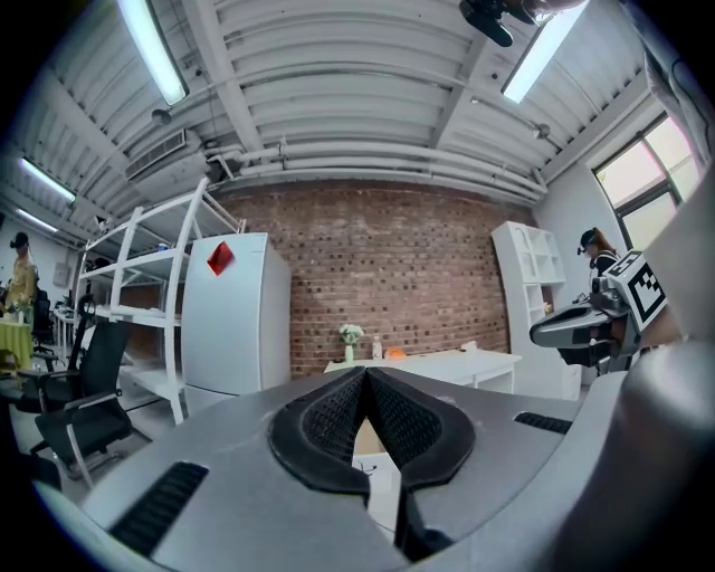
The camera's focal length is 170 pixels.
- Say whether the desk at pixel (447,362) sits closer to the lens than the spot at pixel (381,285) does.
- Yes
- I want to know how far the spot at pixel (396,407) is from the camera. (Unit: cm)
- It's 7.6 cm away.
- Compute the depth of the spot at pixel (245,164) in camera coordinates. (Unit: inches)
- It's about 51.5 in away.
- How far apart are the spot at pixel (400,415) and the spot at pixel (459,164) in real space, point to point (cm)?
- The distance is about 223.4 cm.
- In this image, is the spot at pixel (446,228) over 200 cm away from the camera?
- No
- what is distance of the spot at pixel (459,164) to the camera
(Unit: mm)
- It's 1474 mm away.
